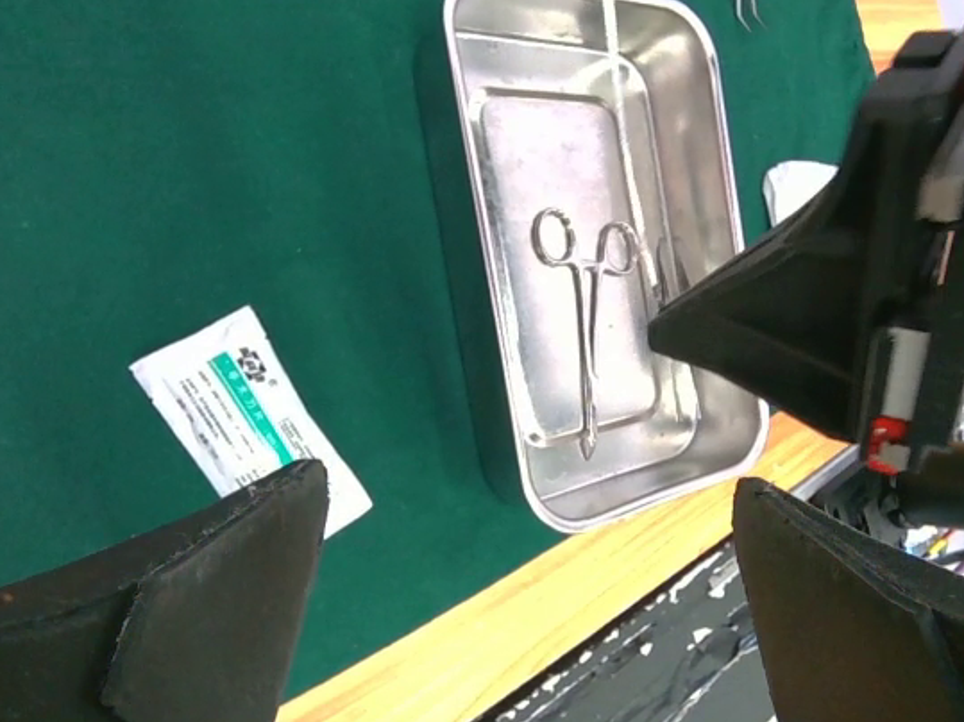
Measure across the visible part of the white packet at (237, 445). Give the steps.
Physical size ~ 4.4 cm
Edges: (200, 469), (303, 405)
Size in the image = sqrt((303 - 200)**2 + (469 - 405)**2) = 121 px
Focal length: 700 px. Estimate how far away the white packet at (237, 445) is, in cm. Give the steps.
Depth = focal length * physical size / size in the image = 700 * 4.4 / 121 = 25.5 cm
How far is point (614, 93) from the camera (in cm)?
37.4
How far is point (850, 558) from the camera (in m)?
0.095
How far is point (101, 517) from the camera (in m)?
0.234
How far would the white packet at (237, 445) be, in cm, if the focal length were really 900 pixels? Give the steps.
Depth = focal length * physical size / size in the image = 900 * 4.4 / 121 = 32.7 cm
